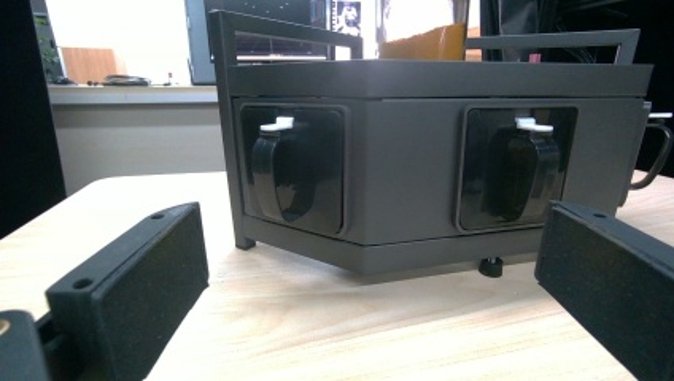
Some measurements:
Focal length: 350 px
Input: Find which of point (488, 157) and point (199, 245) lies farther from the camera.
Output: point (488, 157)
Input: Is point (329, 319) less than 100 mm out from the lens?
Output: no
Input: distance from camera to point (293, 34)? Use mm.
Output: 298
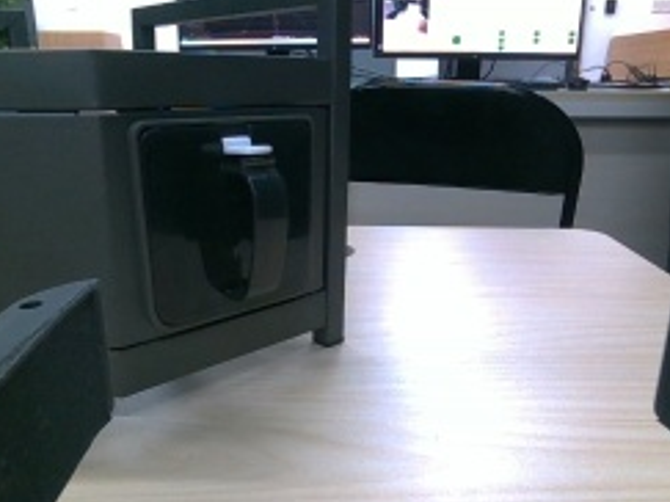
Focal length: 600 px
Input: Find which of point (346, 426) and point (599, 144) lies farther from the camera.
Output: point (599, 144)
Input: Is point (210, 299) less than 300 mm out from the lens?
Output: yes
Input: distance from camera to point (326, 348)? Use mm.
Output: 291
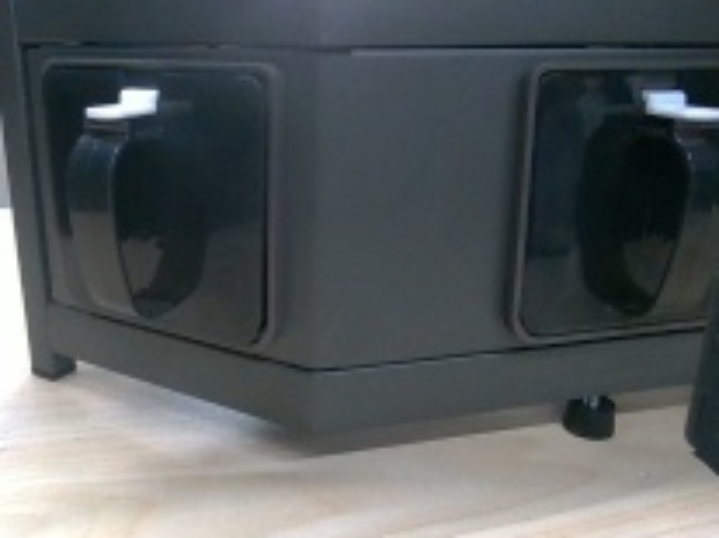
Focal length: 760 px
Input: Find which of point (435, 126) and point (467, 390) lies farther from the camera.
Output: point (467, 390)
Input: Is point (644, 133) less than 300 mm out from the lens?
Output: yes
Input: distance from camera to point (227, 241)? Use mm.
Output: 219
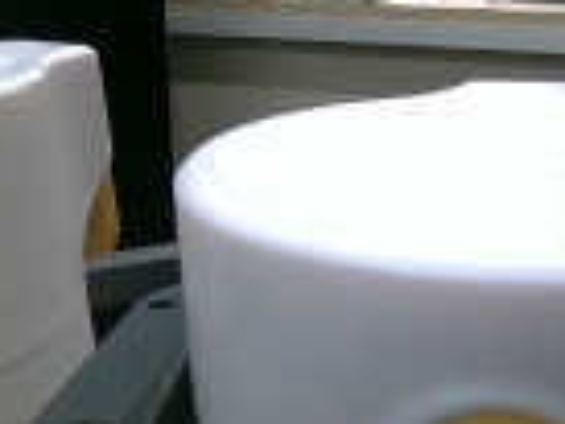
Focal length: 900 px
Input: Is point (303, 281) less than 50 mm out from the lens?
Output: no
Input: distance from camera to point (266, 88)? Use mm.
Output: 1688
